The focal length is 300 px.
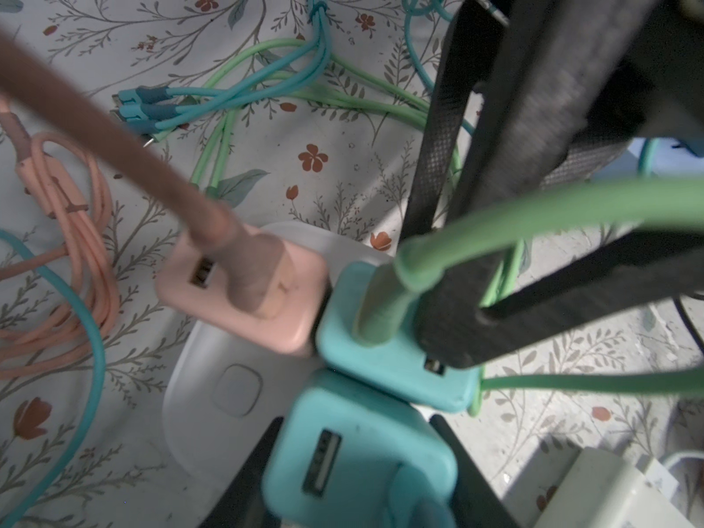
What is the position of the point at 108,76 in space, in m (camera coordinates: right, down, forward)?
(-0.146, -0.105, 0.179)

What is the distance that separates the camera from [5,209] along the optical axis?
0.154m

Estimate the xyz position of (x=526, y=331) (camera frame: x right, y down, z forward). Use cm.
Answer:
(3.6, 1.3, 6.1)

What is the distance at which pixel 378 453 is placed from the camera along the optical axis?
0.065 meters

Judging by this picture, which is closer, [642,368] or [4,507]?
[4,507]

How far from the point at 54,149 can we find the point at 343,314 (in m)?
0.198

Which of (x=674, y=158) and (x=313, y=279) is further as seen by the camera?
(x=674, y=158)

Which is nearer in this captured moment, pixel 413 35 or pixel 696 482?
pixel 696 482

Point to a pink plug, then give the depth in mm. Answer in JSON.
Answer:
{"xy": [299, 319], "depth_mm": 72}

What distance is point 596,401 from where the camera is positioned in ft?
0.479

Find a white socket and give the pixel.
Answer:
(202, 412)

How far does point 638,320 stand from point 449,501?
0.164 metres

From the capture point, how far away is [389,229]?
0.536 feet

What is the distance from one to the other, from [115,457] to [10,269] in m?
0.092

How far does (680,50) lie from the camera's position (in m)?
0.041

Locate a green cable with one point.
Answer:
(380, 316)

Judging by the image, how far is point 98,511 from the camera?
4.84 inches

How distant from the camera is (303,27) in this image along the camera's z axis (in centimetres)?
19.9

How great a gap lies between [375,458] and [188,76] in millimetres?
216

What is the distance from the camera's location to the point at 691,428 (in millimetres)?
145
